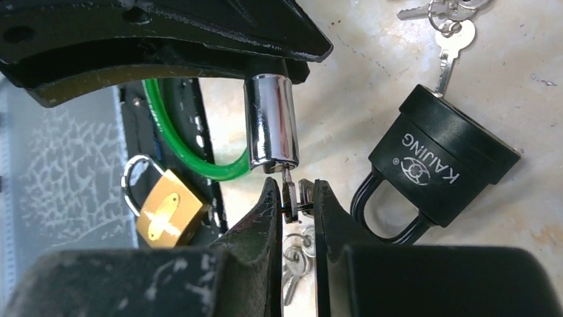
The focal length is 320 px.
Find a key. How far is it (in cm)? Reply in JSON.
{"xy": [458, 41], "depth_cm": 16.9}
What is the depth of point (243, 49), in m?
0.134
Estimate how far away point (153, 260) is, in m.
0.033
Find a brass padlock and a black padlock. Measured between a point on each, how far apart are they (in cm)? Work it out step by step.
Brass padlock: pixel (173, 211), depth: about 26.6 cm
Black padlock: pixel (439, 157), depth: about 14.8 cm
Offset across the image: about 18.3 cm
Depth offset = 26.6 - 14.8 = 11.8 cm
Straight-line distance = sqrt(offset across the image^2 + depth offset^2) = sqrt(18.3^2 + 11.8^2) = 21.8 cm
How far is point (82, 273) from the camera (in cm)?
3.2
